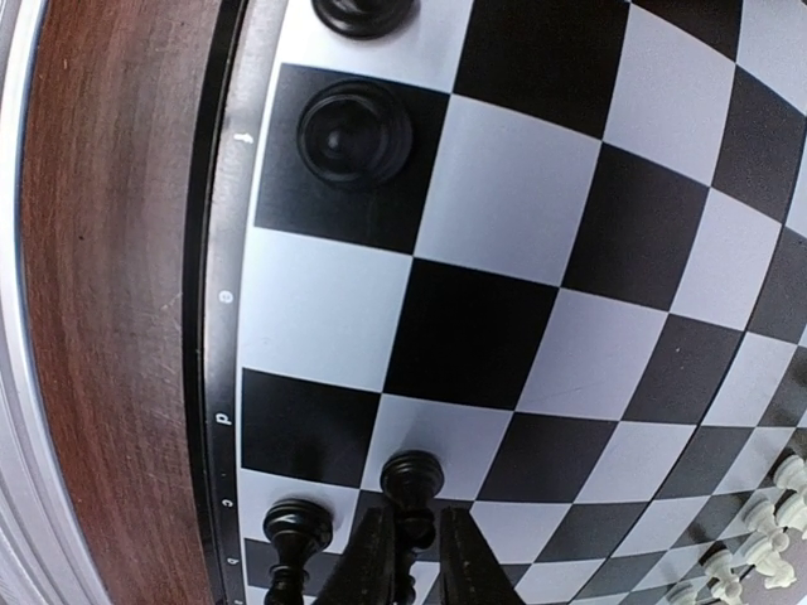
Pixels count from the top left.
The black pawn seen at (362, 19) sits 4.2 inches from the gripper's fingertips.
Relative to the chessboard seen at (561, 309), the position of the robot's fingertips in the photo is lower.
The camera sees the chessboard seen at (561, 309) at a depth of 3.4 inches.
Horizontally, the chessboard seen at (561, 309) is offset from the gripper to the right.
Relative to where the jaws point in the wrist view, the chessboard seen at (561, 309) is 2.0 inches up.
